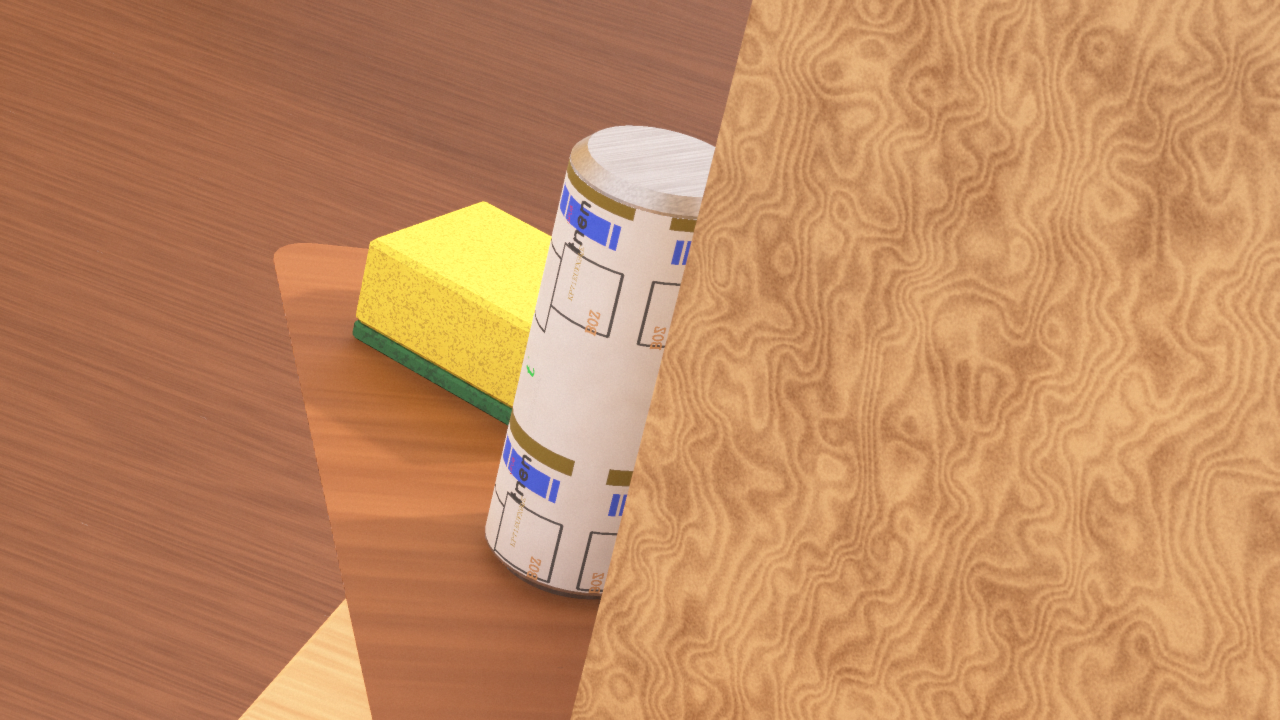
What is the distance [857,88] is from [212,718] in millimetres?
1451

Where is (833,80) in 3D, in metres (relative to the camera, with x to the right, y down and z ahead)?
(0.042, -0.061, 0.627)

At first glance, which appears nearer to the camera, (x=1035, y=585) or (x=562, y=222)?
(x=1035, y=585)

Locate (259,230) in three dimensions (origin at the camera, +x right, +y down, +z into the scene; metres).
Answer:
(-0.357, -0.122, 2.682)

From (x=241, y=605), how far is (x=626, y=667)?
4.758 feet

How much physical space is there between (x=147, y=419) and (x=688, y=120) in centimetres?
98.7

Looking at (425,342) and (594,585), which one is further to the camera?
(425,342)

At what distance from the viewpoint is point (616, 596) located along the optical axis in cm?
70.9

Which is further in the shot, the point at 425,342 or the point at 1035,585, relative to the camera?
the point at 425,342

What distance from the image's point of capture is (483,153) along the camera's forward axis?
116.18 inches

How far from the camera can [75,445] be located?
7.462ft

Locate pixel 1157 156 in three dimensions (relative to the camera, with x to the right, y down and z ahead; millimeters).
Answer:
(102, -40, 566)

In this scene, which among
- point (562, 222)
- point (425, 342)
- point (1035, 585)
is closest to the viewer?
point (1035, 585)

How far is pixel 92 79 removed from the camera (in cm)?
289.9

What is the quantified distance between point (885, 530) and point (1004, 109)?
0.103 meters

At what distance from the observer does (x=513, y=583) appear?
0.846m

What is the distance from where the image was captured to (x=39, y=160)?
8.891ft

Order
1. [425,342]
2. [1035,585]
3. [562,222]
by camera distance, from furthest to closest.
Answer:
[425,342] → [562,222] → [1035,585]

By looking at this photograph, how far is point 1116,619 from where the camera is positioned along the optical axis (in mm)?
593

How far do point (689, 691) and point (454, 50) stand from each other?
2531 mm

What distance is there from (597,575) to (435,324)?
13.3 cm

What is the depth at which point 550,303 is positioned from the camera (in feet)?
2.665

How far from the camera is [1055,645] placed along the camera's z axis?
60.7 centimetres
